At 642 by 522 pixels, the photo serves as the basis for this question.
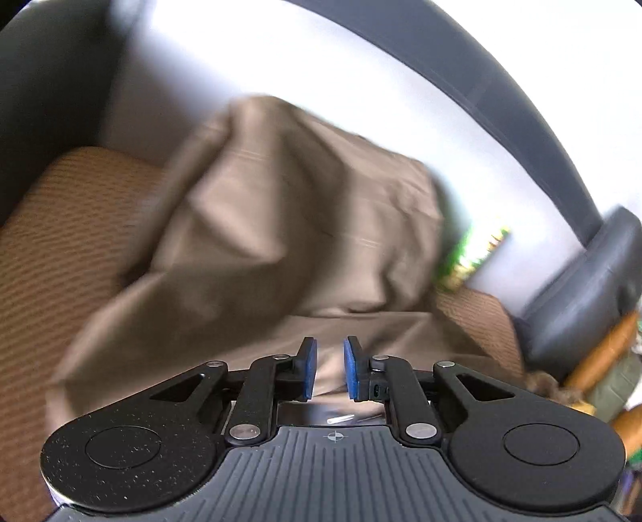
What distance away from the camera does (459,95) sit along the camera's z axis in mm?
419

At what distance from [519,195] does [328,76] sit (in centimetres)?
52.1

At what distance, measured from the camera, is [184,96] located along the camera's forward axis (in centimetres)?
34.7

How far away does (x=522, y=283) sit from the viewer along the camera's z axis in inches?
33.68

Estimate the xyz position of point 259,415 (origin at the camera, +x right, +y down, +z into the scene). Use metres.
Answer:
(-0.016, 0.034, 0.064)

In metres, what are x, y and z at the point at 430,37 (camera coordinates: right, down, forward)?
(0.161, -0.371, 0.342)

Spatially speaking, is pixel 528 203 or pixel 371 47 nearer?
pixel 371 47

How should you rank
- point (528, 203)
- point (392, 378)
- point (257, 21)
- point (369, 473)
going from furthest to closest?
point (528, 203), point (257, 21), point (392, 378), point (369, 473)

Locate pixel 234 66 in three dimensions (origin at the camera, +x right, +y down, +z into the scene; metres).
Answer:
(-0.133, -0.291, 0.333)

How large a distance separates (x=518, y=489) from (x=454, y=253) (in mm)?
705

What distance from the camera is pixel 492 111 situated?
445mm

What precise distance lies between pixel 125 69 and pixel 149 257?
30.2 centimetres

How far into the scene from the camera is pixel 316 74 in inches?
14.43

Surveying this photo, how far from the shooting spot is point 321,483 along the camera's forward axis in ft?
0.146

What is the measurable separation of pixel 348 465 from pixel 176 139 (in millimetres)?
490

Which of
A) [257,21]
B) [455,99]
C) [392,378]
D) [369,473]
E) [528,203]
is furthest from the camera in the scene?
[528,203]

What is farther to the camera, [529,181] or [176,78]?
[529,181]

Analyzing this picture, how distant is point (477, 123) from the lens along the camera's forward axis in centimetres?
46.1

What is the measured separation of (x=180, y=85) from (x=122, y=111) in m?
0.108

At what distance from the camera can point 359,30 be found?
12.78 inches

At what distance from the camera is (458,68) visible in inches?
15.07

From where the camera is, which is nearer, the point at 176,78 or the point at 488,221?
the point at 176,78

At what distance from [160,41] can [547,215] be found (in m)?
0.925
